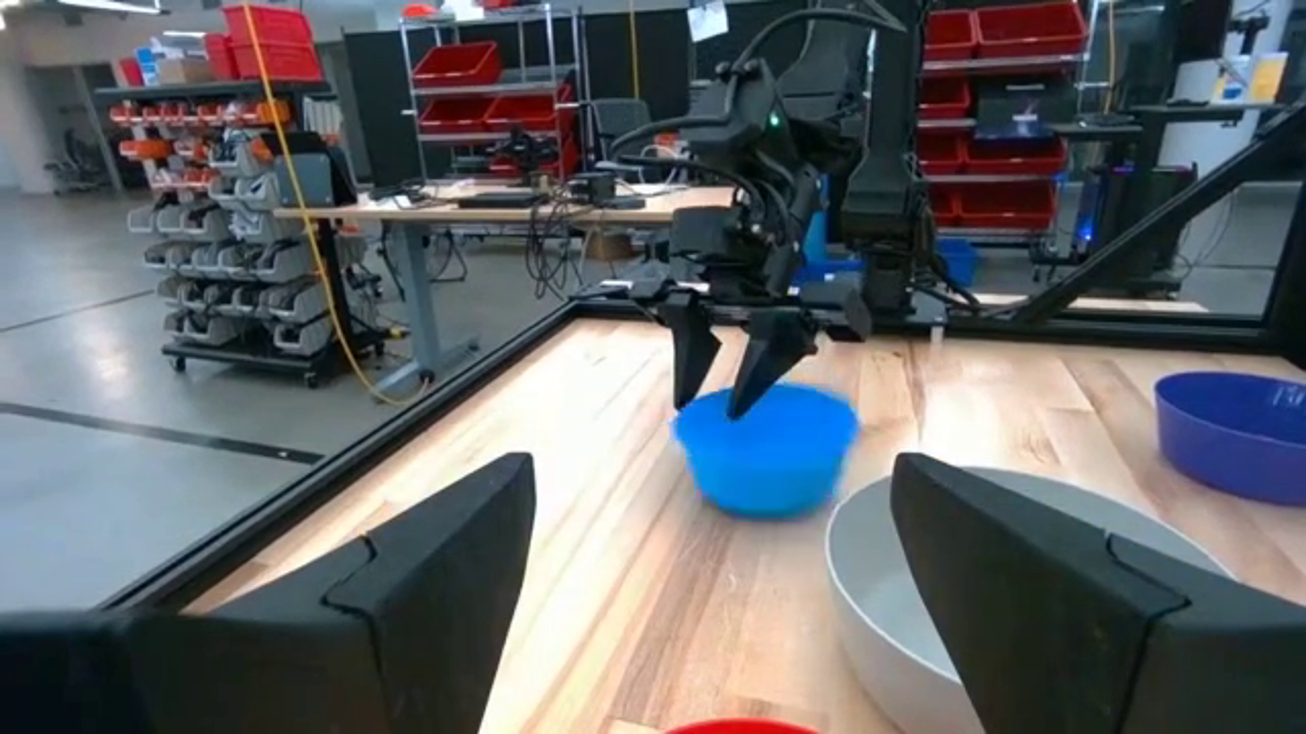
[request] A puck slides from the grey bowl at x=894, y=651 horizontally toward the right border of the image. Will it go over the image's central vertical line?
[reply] no
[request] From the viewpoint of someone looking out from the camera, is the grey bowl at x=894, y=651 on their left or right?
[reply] right
